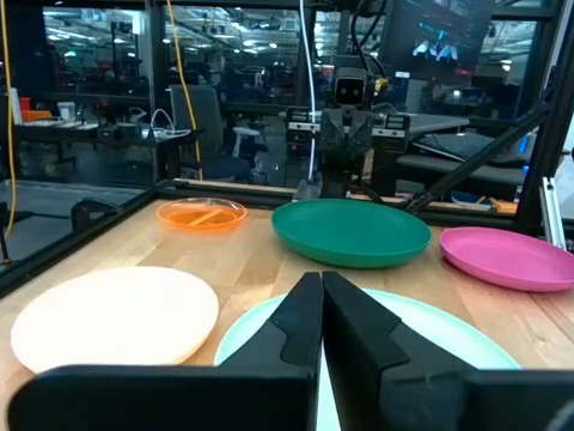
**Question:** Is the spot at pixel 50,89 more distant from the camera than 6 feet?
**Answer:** yes

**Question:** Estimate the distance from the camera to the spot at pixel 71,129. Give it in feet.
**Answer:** 6.9

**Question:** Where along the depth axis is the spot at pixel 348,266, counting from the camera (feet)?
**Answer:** 1.8

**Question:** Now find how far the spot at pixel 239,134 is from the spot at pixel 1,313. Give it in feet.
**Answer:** 8.9

